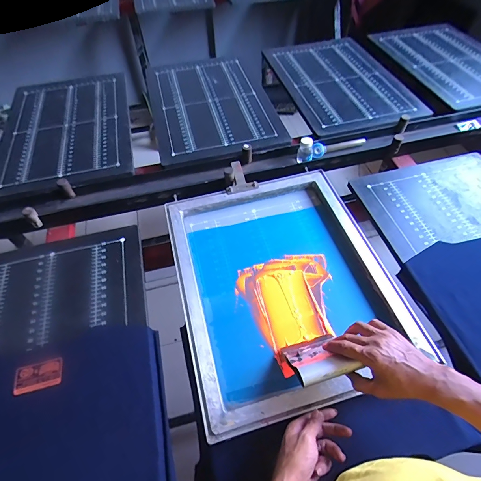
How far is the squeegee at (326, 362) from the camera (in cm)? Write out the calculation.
Edge pixels: (299, 380), (360, 361)
Actual size ≈ 10.5 cm
Apparent size = sqrt((360 - 299)^2 + (380 - 361)^2) = 64 px
Focal length ≈ 310 px
Distance = focal length * actual size / apparent size = 310 * 10.5 / 64 = 50.9 cm
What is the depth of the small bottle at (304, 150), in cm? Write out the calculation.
Edge pixels: (306, 136), (304, 162)
Actual size ≈ 7.1 cm
Apparent size = sqrt((306 - 304)^2 + (162 - 136)^2) = 26 px
Distance = focal length * actual size / apparent size = 310 * 7.1 / 26 = 84.7 cm
